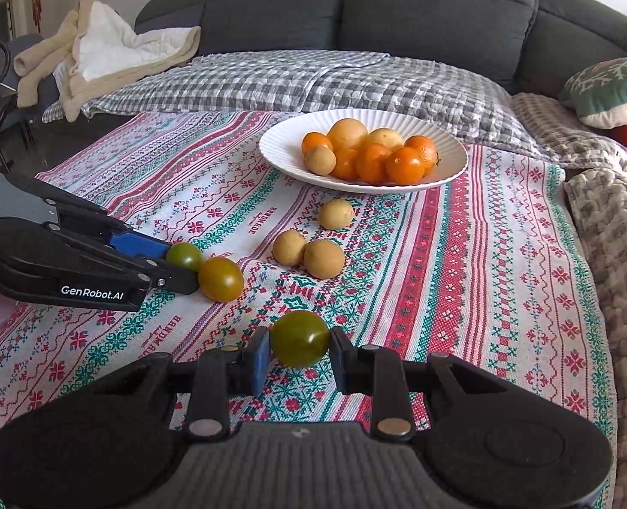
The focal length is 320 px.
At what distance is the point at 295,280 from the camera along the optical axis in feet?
0.685

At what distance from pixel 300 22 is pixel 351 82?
0.635 metres

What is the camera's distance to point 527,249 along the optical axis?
22.5 centimetres

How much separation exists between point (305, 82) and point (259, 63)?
212 millimetres

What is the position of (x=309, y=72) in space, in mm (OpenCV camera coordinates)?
(-4, -313, 486)

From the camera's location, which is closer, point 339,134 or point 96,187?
point 339,134

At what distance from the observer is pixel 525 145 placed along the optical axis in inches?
12.88

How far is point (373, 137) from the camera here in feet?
0.967

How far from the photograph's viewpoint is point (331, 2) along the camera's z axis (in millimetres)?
803

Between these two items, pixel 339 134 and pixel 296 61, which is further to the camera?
pixel 296 61

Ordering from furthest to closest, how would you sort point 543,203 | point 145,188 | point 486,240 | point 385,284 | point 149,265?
1. point 145,188
2. point 543,203
3. point 486,240
4. point 385,284
5. point 149,265

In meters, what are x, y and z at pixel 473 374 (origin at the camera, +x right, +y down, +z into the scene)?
(0.045, 0.033, 0.076)

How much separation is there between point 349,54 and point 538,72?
53.5 cm

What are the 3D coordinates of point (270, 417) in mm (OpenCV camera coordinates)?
(-20, 79, 139)

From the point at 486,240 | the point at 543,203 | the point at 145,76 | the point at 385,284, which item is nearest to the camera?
the point at 385,284

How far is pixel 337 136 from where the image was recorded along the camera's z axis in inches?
12.19

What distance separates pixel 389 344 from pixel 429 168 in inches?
6.60

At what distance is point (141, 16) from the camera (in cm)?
111.2

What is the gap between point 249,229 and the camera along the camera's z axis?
26.6cm

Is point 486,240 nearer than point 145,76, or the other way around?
point 486,240

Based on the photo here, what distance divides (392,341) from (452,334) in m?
0.040

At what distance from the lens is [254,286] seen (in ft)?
0.706

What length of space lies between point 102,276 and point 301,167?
220 millimetres
